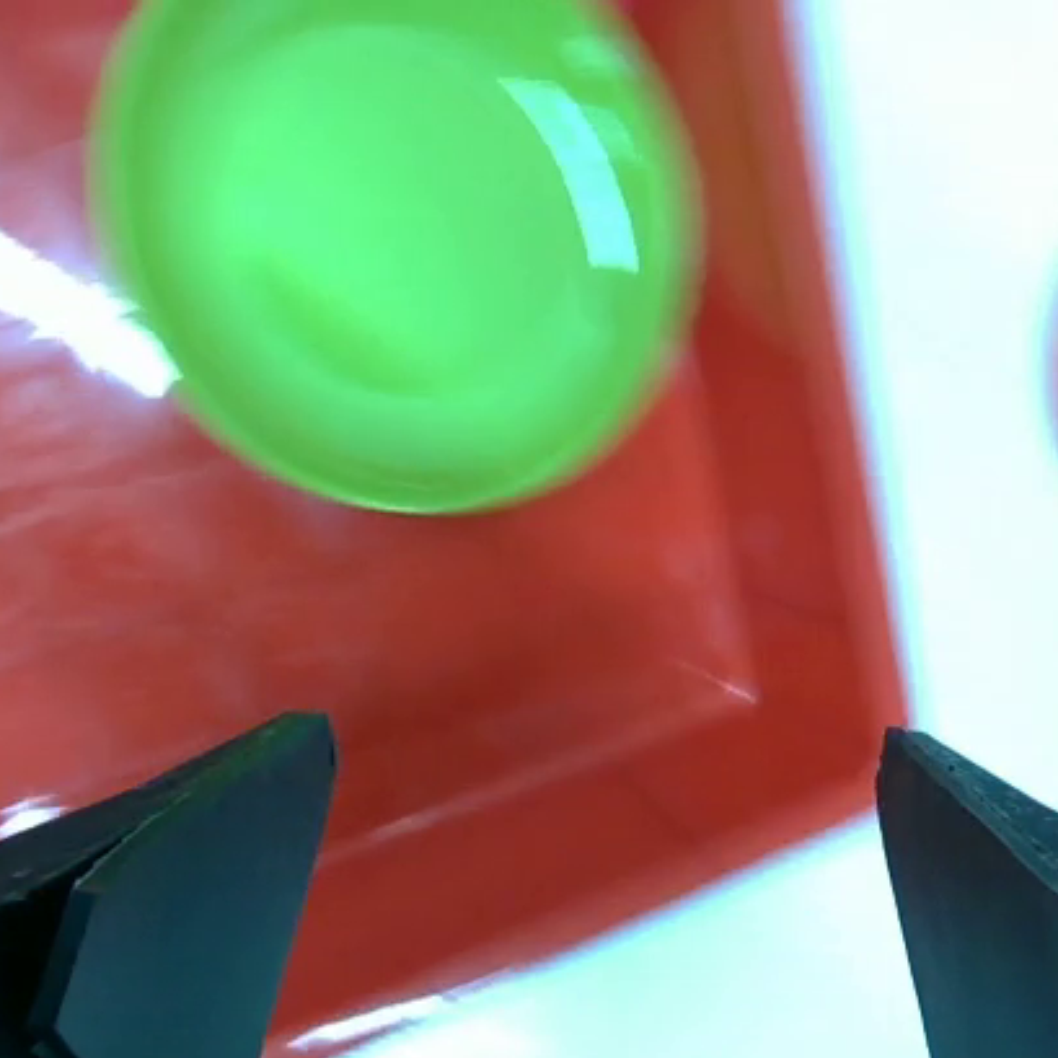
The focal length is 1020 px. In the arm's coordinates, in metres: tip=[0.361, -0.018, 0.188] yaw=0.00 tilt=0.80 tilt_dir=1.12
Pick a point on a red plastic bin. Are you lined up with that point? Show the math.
Red plastic bin: at (601, 691)
Spot straight below the gripper: (386, 591)
Gap right in the image ≈ 0.069 m
Gap up in the image ≈ -0.038 m
Image right, in the arm's axes = (cos(yaw), sin(yaw)) = (cos(0.00), sin(0.00)) = (1.000, 0.000)
Image up, in the arm's axes = (-sin(yaw), cos(yaw)) = (0.000, 1.000)
Move = gap right × image right + gap up × image up = 0.069 × (1.000, 0.000) + (-0.038) × (0.000, 1.000) = (0.069, -0.038) m
New position = tip + move = (0.361, -0.018) + (0.069, -0.038) = (0.430, -0.056) m
Distance to move = √(0.069² + (-0.038)²) = 0.079 m
Lined up (within 0.02 m)? 0.079 ≥ 0.02, so no
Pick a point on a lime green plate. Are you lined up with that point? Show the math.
Lime green plate: at (399, 221)
Spot straight below the gripper: (386, 591)
Gap right in the image ≈ 0.004 m
Gap up in the image ≈ 0.102 m
Image right, in the arm's axes = (cos(yaw), sin(yaw)) = (cos(0.00), sin(0.00)) = (1.000, 0.000)
Image up, in the arm's axes = (-sin(yaw), cos(yaw)) = (0.000, 1.000)
Move = gap right × image right + gap up × image up = 0.004 × (1.000, 0.000) + 0.102 × (0.000, 1.000) = (0.004, 0.102) m
New position = tip + move = (0.361, -0.018) + (0.004, 0.102) = (0.365, 0.084) m
Distance to move = √(0.004² + 0.102²) = 0.102 m
Lined up (within 0.02 m)? 0.102 ≥ 0.02, so no
